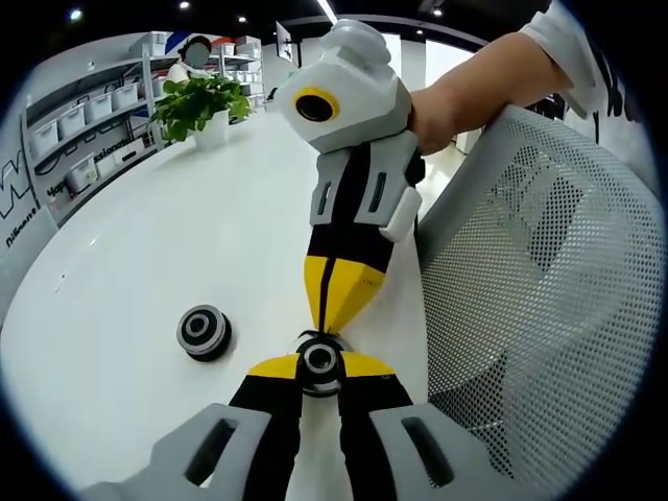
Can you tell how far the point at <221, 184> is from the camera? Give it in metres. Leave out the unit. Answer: 0.364
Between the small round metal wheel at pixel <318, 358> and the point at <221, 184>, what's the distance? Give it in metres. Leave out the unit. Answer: 0.364
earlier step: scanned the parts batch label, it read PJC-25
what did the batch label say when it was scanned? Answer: it said PJC-25
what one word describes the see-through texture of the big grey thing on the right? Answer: mesh
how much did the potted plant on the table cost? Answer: can't tell what the plant cost from a photo.
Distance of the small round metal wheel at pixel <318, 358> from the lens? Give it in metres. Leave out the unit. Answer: 0.128
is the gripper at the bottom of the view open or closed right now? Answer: it's closed around a small round part, with a yellow tip on each side.
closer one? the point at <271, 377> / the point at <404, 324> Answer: point at <271, 377>
